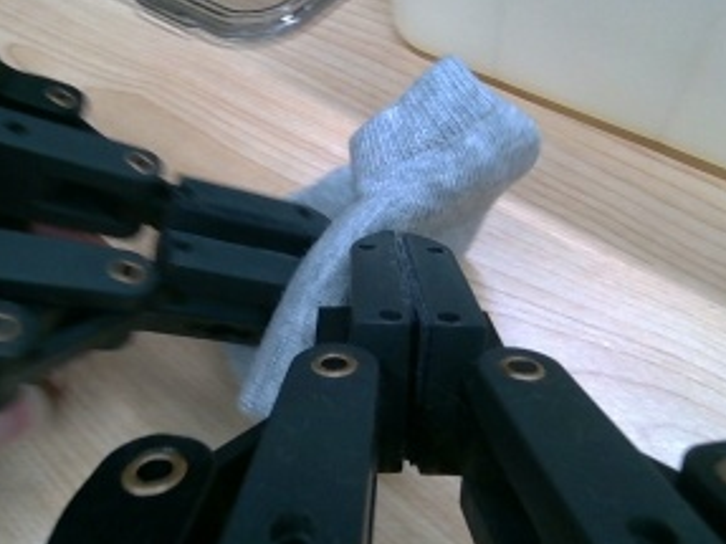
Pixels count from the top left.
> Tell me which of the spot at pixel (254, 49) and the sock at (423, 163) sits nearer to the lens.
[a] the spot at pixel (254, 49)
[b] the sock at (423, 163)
[b] the sock at (423, 163)
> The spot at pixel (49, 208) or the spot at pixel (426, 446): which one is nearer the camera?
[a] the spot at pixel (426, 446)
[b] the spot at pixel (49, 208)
[a] the spot at pixel (426, 446)
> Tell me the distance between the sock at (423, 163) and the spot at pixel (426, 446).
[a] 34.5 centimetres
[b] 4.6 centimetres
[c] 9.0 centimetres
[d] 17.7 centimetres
[b] 4.6 centimetres
